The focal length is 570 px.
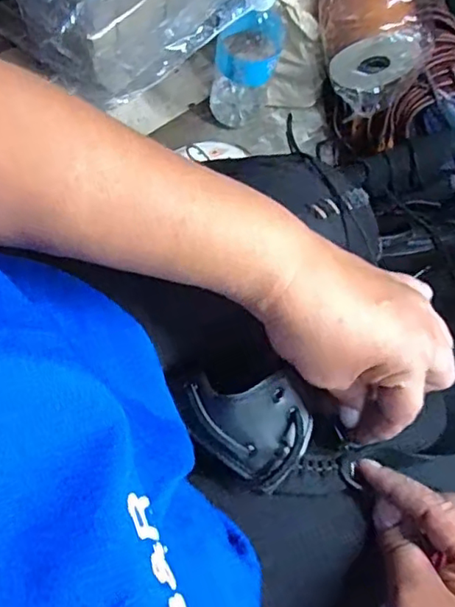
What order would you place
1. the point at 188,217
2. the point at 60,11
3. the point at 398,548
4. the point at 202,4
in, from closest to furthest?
1. the point at 188,217
2. the point at 398,548
3. the point at 60,11
4. the point at 202,4

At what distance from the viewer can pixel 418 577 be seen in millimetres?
294

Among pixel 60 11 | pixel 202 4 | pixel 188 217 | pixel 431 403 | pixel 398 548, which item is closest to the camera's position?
pixel 188 217

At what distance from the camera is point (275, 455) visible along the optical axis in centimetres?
32.4

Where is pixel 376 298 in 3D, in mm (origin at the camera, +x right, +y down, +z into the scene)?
(71, -3, 280)

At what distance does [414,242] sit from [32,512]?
56.8 cm

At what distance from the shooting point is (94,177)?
9.02 inches

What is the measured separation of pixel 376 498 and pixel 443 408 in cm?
6.5

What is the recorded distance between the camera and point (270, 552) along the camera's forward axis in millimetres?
326

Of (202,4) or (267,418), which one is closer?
(267,418)

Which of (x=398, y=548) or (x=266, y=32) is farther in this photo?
(x=266, y=32)

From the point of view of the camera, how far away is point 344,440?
333 mm

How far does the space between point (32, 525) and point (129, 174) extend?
0.138m

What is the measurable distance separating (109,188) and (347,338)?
0.426ft

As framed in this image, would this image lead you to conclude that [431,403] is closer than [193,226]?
No

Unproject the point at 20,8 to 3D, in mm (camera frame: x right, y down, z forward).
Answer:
(-148, -212, 379)

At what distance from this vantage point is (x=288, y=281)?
0.872 feet

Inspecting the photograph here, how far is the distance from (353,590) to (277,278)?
180 mm

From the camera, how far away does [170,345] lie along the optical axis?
1.114 ft

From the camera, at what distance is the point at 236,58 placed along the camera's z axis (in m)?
0.632

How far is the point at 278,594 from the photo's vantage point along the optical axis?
32.2 cm

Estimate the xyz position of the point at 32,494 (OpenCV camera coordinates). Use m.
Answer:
(-0.057, 0.055, 0.167)

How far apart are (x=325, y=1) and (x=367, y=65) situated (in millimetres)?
96
